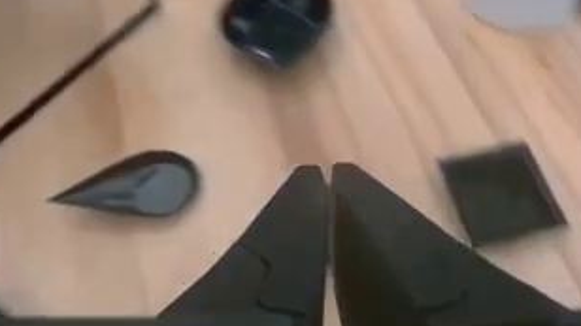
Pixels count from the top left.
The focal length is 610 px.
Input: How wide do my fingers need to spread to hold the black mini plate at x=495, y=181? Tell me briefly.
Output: 6 centimetres wide.
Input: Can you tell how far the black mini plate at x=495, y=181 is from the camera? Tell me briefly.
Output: Roughly 40 centimetres from the viewpoint.
